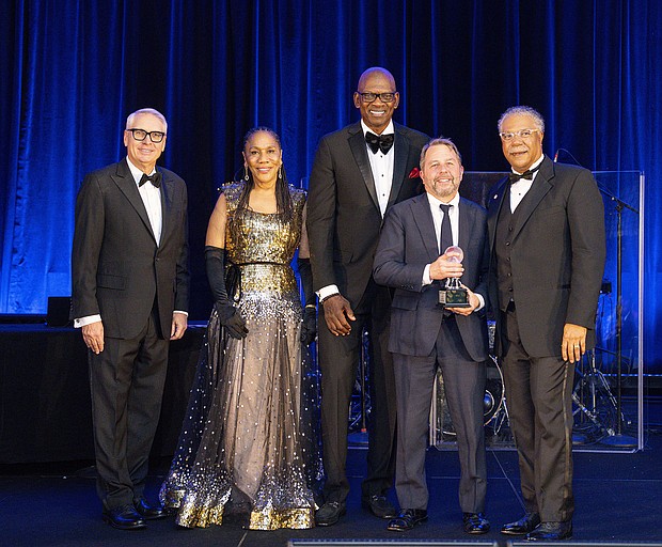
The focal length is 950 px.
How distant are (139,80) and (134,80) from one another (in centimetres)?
5

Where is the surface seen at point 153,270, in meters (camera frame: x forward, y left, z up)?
(3.99, 0.75, 0.01)

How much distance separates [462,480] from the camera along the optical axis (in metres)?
3.74

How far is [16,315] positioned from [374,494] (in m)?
2.83

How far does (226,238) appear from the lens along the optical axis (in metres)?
4.05

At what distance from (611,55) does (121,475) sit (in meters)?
5.65

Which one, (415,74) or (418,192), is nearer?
(418,192)

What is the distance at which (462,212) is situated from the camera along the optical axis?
12.4 feet

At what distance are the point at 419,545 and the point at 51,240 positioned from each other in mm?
6658

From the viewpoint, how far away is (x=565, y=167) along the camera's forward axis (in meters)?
3.66

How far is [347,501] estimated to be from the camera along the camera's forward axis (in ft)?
14.0

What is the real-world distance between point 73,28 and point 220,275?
4.80 metres

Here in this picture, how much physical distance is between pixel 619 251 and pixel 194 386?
281 centimetres

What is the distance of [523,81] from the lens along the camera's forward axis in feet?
25.8

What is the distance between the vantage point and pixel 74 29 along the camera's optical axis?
7.99 meters

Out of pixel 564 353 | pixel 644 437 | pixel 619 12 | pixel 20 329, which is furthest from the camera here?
pixel 619 12

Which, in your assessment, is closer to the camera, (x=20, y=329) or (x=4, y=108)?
(x=20, y=329)

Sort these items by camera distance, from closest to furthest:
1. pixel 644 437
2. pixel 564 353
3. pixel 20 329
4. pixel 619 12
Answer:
pixel 564 353
pixel 20 329
pixel 644 437
pixel 619 12

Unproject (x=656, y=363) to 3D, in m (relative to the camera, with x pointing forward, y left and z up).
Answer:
(7.73, -2.65, -0.74)

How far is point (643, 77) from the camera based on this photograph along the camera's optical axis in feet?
25.6

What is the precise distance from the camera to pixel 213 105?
25.9 feet

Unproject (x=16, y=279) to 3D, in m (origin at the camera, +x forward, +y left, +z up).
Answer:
(7.96, 2.64, -0.05)

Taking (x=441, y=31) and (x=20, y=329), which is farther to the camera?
(x=441, y=31)
